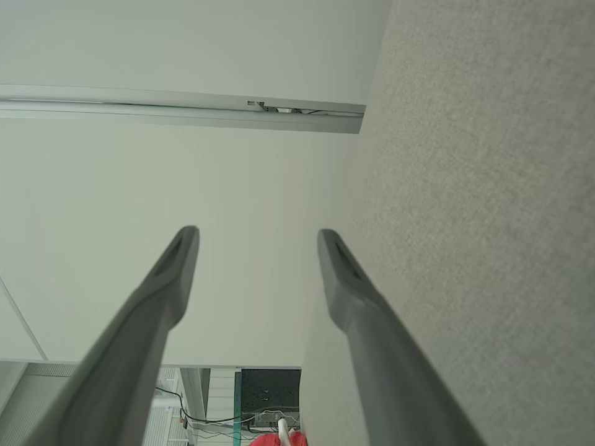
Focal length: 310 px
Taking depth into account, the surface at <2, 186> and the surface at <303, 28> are 32.9 inches apart.
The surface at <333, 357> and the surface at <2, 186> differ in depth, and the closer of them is the surface at <333, 357>.
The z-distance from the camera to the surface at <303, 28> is 22.3 inches.
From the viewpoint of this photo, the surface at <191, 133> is 26.0 inches away.
